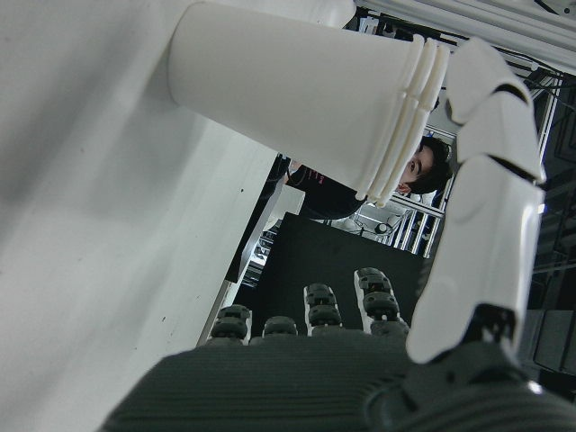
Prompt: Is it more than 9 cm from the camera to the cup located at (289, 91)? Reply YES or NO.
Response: YES.

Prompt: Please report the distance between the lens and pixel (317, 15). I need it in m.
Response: 0.474 m.

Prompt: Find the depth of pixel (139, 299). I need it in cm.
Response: 26.3 cm.

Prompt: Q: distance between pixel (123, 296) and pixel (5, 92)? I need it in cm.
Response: 14.9 cm.

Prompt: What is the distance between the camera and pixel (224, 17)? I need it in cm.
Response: 18.6 cm.

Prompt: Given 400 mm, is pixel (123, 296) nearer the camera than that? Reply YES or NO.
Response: YES.

